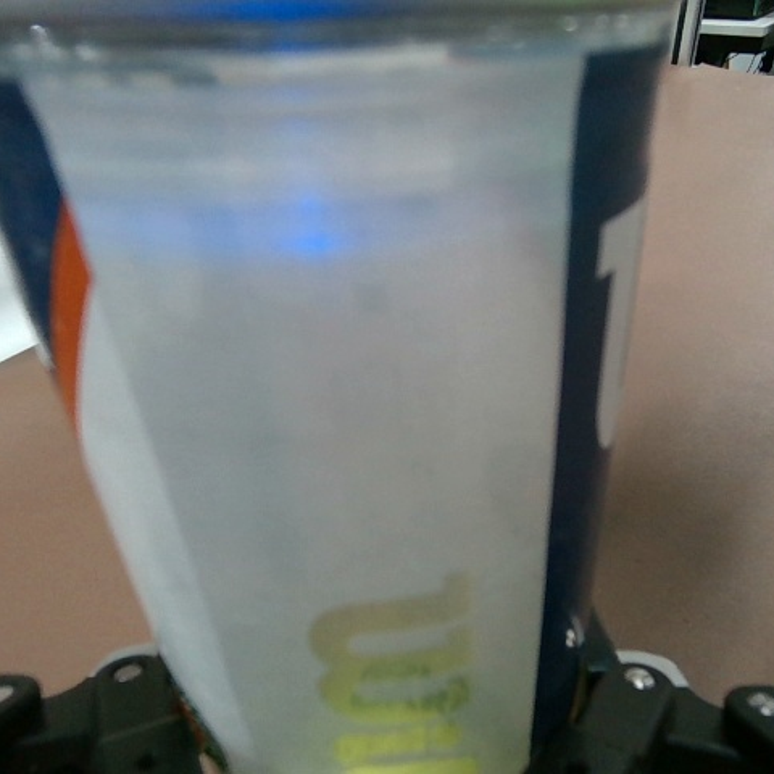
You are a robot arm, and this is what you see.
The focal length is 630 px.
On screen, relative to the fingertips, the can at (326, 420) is higher.
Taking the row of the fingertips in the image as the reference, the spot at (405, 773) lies below it.
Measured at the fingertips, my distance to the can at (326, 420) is 0.114 metres.
